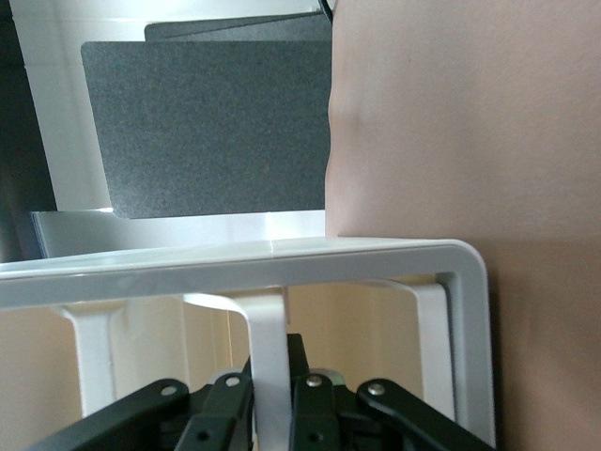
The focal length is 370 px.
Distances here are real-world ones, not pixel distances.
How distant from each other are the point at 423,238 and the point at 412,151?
0.180 feet

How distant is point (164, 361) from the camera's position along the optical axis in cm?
20.4

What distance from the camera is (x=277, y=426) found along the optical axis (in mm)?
126

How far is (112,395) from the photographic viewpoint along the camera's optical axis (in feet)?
0.447

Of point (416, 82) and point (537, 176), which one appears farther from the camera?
point (416, 82)

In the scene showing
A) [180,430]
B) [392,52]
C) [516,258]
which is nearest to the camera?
[180,430]

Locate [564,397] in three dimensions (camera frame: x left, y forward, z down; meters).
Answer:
(-0.083, 0.115, 0.053)

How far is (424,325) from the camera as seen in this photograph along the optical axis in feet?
0.488

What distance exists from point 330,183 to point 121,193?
7.875 ft

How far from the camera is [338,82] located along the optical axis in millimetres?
439

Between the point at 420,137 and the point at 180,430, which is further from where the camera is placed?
the point at 420,137

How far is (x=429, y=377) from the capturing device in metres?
0.150

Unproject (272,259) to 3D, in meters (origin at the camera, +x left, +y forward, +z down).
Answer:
(0.011, 0.134, 0.011)

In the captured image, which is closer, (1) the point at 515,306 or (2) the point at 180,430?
(2) the point at 180,430

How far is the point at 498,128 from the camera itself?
0.465 feet

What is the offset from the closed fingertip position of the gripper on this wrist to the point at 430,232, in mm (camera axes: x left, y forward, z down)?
(-82, 42, -61)

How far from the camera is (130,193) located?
2.534 m

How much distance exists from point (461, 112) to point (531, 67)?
4.6 centimetres

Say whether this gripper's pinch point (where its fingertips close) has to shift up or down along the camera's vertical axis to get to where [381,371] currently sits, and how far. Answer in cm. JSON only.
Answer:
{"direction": "down", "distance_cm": 3.0}

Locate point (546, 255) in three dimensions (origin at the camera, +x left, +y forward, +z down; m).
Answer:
(-0.080, 0.119, 0.008)

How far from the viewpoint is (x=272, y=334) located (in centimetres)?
12.8

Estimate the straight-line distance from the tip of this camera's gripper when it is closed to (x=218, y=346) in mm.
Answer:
136

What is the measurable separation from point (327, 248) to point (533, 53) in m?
0.097

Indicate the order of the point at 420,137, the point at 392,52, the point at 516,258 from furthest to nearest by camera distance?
the point at 392,52
the point at 420,137
the point at 516,258

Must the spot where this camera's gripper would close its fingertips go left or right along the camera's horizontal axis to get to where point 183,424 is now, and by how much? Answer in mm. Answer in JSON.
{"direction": "left", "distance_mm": 25}

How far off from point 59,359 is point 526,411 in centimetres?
23.7

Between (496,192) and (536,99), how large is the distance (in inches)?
1.49
